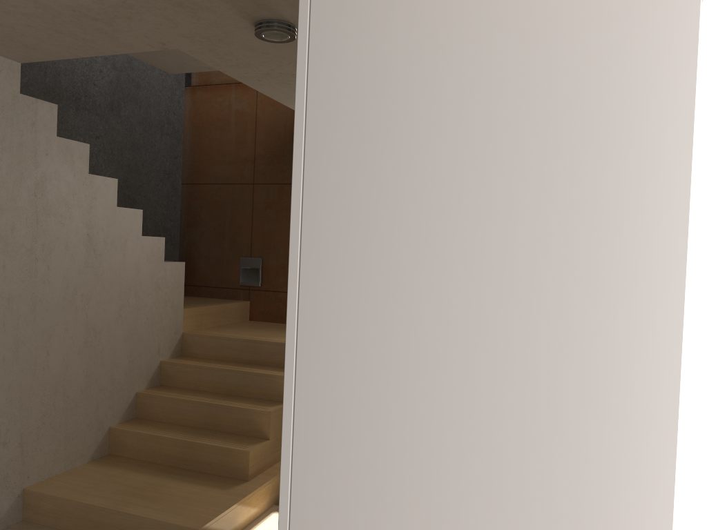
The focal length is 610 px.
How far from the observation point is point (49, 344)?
352 cm

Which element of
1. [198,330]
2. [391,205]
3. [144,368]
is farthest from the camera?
[198,330]

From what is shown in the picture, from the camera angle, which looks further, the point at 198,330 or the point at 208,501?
the point at 198,330

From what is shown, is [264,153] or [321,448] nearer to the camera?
[321,448]

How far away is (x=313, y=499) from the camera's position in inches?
40.4

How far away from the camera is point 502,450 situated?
0.92 m

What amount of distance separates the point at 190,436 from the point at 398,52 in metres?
3.42

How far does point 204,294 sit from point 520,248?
204 inches

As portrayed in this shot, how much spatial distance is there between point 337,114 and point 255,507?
3061 millimetres

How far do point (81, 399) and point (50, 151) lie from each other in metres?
1.50

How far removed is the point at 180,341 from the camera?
4.68m

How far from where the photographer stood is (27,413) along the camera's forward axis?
11.2ft

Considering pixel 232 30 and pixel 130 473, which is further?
pixel 130 473

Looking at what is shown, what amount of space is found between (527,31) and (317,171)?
387mm

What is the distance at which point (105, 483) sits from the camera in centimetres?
352

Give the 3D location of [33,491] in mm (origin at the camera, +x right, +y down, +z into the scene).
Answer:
(-1764, 1250, 3375)

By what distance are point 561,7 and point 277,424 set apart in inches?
137

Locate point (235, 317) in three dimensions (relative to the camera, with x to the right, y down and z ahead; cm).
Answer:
(-104, 47, 540)

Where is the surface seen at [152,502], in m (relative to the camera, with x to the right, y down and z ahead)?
(-1.08, 1.28, 3.29)

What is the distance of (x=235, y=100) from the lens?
5.68 meters

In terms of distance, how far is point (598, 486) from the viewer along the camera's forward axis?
34.2 inches

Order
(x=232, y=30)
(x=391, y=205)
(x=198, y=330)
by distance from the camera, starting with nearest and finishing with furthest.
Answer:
(x=391, y=205)
(x=232, y=30)
(x=198, y=330)

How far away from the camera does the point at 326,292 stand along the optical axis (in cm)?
102
